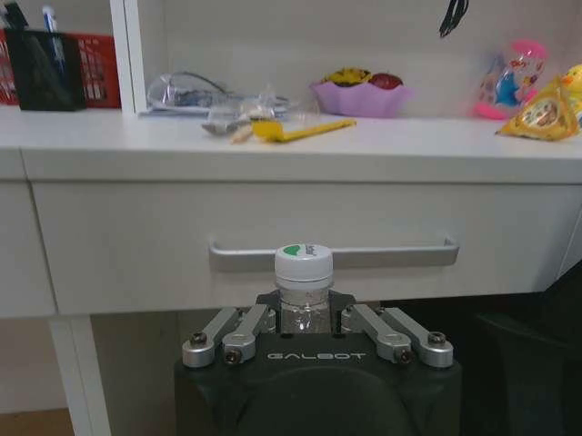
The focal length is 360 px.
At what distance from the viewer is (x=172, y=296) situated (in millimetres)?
321

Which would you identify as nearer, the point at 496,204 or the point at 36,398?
the point at 496,204

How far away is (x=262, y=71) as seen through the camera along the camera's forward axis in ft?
2.336

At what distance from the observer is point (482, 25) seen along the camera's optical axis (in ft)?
2.443

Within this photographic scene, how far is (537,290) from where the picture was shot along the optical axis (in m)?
0.392

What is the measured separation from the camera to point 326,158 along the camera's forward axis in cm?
30.2

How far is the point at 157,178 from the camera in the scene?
0.928 feet

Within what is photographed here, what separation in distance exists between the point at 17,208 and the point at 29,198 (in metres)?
0.012

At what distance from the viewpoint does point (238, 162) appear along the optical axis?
290 mm

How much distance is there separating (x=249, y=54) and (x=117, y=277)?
21.56 inches

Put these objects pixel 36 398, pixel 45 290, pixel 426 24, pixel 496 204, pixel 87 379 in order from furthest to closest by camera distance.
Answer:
pixel 36 398, pixel 426 24, pixel 87 379, pixel 496 204, pixel 45 290

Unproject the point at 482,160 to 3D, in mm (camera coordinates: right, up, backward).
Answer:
(181, 57, -327)

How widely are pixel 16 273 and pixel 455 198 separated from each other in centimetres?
39.0

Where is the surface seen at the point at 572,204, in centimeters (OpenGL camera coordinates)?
(29.2, 1.7, -35.9)

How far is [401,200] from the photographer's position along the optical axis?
0.329 meters

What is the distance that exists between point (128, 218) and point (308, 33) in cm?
58.0

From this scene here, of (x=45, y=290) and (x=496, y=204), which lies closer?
(x=45, y=290)

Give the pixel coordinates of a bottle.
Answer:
(304,286)
